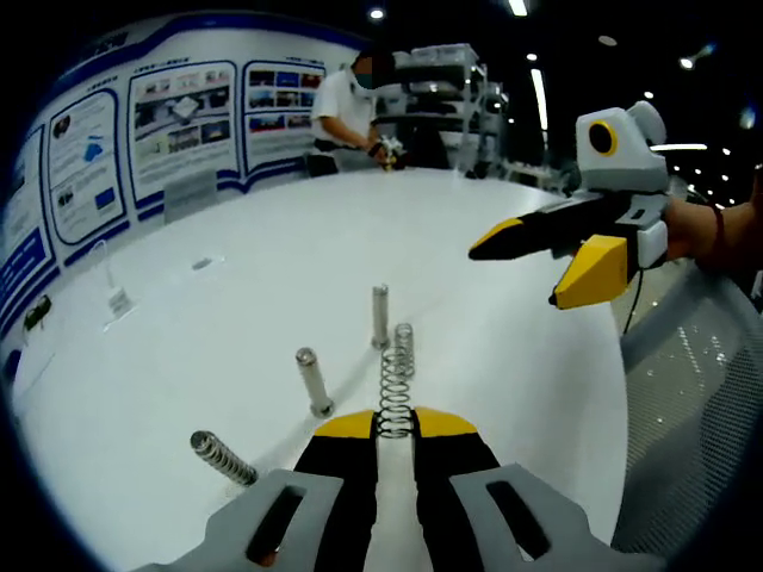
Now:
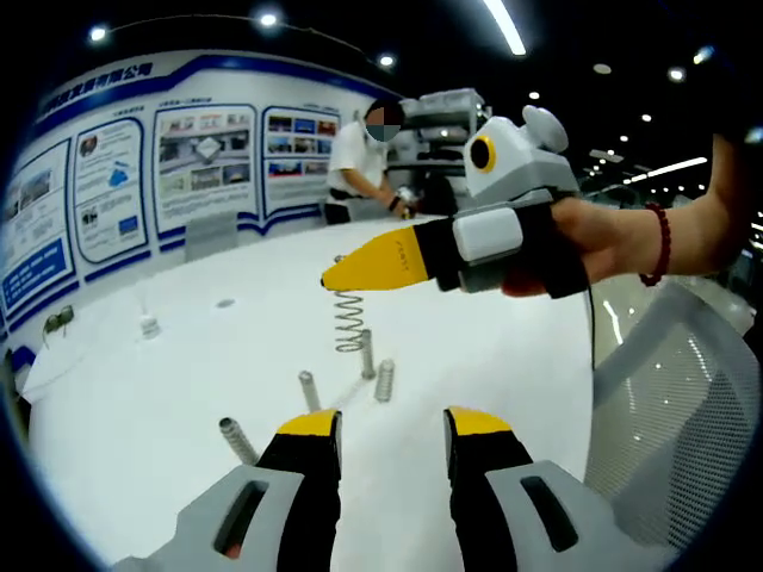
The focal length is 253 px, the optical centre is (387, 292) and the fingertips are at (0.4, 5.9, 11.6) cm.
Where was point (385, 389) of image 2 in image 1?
[403, 359]
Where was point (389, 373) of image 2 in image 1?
[406, 340]
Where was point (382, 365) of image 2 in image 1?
[396, 330]
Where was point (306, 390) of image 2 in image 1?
[308, 373]
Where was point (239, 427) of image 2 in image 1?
[219, 442]
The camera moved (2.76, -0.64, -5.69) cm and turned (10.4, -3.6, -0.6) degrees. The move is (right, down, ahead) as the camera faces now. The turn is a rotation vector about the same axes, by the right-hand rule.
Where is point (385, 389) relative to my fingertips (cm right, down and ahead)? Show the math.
Same point in image 1: (403, 359)
Lens distortion: small
With the camera's turn undone = (403, 359) rotated by (-10.4, 3.6, 0.6) degrees = (420, 412)
Disparity in x = 420 - 385 = 35 px
Pixels from centre = 420 - 387 = 33 px
Depth = (focal length · move right - pixels from centre · move ahead) / disparity = (253 · 2.76 - 33 · (-5.69)) / 35 = (698.28 - (-187.77)) / 35 = 886.05 / 35 = 25.3 cm
Right of the camera ≈ -0.2 cm
Down from the camera ≈ 10.3 cm
From the fingertips = (right, down, depth) - fingertips = (-0.2, 10.3, 25.3) - (0.4, 5.9, 11.6) = (-0.6, 4.4, 13.7) cm
Would the fingertips close on that exact spot? no
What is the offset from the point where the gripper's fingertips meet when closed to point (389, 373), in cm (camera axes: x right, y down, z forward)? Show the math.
Same point in image 1: (406, 340)
Lens distortion: small
With the camera's turn undone = (406, 340) rotated by (-10.4, 3.6, 0.6) degrees = (423, 391)
Disparity in x = 423 - 389 = 34 px
Pixels from centre = 423 - 387 = 36 px
Depth = (focal length · move right - pixels from centre · move ahead) / disparity = (253 · 2.76 - 36 · (-5.69)) / 34 = (698.28 - (-204.84)) / 34 = 903.12 / 34 = 26.6 cm
Right of the camera ≈ 0.2 cm
Down from the camera ≈ 8.9 cm
From the fingertips = (right, down, depth) - fingertips = (0.2, 8.9, 26.6) - (0.4, 5.9, 11.6) = (-0.2, 3.0, 15.0) cm
Would the fingertips close on that exact spot? no
